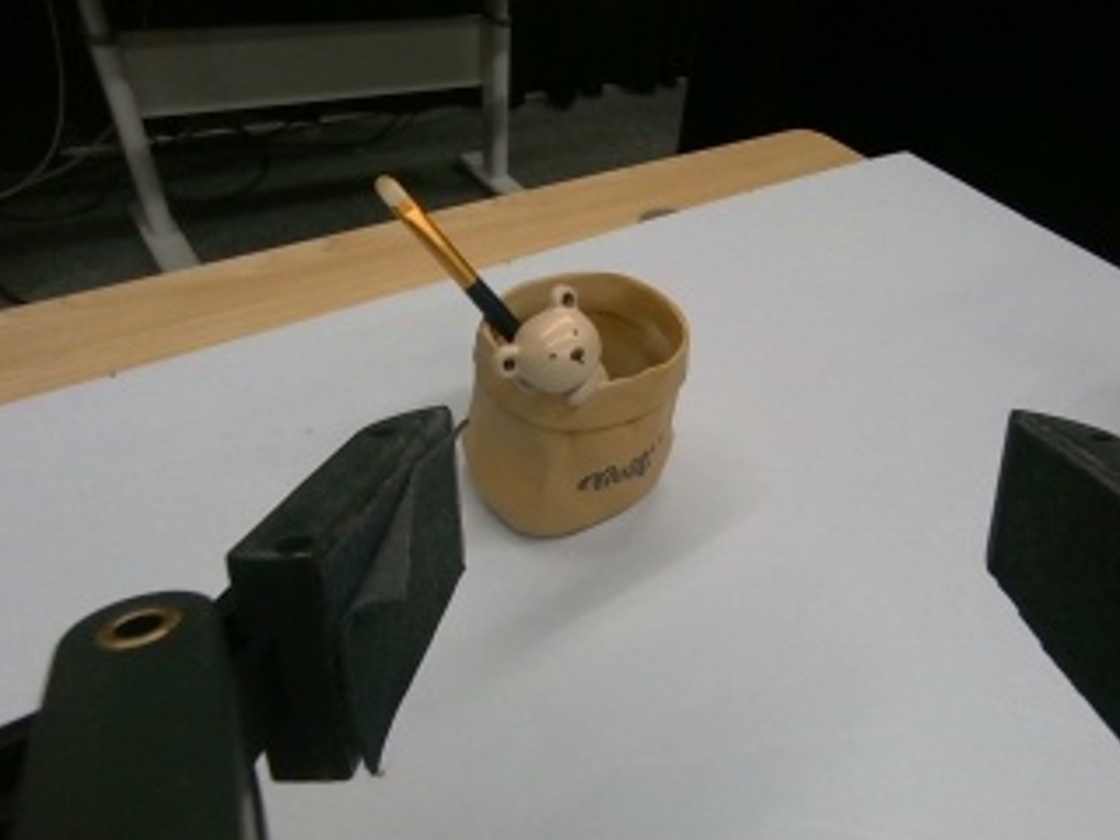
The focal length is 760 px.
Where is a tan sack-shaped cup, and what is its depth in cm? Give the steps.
Position in the image: (565, 460)
Edges: (472, 391), (670, 417)
Size in pixels = √((670 − 472)² + (417 − 391)²) = 200 px
Physical size ≈ 7.4 cm
Depth = focal length × physical size ÷ size in pixels = 760 × 7.4 ÷ 200 = 28.1 cm
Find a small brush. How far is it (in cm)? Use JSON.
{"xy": [407, 208], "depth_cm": 24.7}
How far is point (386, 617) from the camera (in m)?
0.077
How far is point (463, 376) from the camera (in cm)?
36.3
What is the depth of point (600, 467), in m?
0.280
